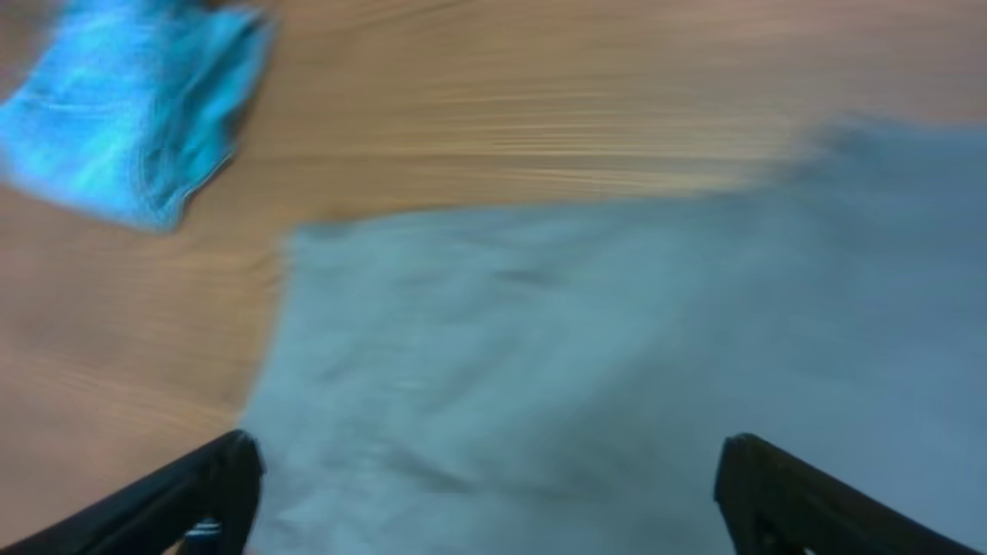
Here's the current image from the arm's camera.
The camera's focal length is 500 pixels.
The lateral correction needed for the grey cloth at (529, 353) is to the right.
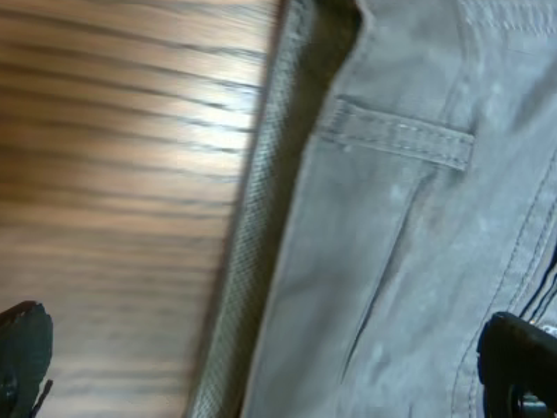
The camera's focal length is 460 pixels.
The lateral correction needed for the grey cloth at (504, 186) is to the right.
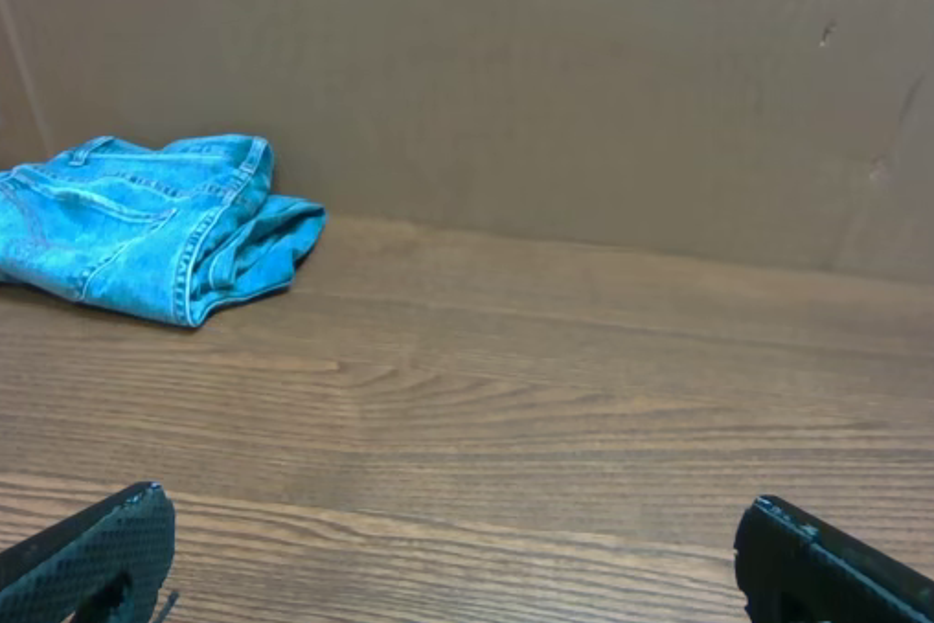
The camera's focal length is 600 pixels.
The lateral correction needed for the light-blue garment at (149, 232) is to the left.
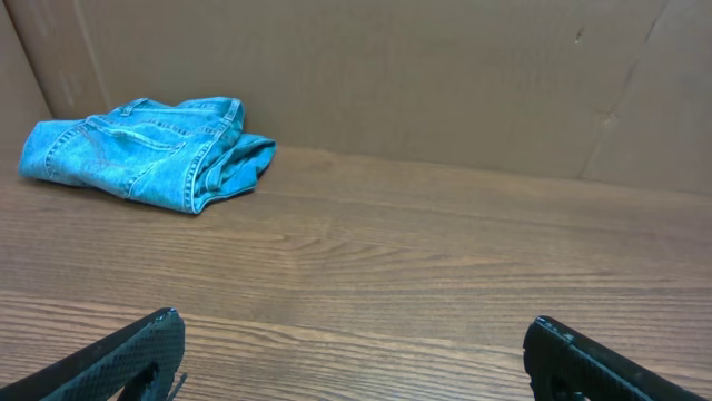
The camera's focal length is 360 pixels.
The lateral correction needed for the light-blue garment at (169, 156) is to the left.
